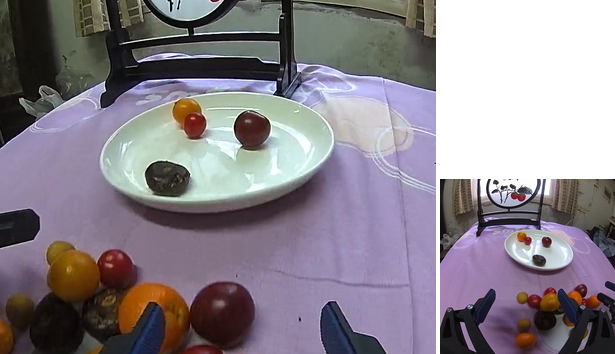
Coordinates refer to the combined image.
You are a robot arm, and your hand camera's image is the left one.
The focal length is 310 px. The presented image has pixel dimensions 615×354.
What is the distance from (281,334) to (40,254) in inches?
9.17

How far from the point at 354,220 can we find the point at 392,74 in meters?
0.937

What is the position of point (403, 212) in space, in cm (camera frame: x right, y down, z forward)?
(17.1, 2.7, 24.7)

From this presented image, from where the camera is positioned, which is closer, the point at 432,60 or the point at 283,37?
the point at 283,37

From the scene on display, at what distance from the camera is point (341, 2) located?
87.3 centimetres

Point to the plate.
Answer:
[292,174]

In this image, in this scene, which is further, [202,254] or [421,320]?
[202,254]

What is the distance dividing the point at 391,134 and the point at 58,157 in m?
0.460

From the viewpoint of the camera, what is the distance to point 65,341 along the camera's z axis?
16.7cm

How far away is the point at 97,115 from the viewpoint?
52.0 centimetres

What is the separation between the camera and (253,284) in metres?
0.209

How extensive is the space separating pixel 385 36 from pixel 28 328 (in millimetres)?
1160

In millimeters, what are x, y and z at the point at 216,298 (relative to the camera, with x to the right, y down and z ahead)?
(-1, 68, 165)

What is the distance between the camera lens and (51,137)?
1.540ft

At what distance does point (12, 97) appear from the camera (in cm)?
144.0

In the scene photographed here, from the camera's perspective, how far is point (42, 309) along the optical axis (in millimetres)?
182

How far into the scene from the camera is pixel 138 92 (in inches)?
23.76

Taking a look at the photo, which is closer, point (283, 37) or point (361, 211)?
point (361, 211)
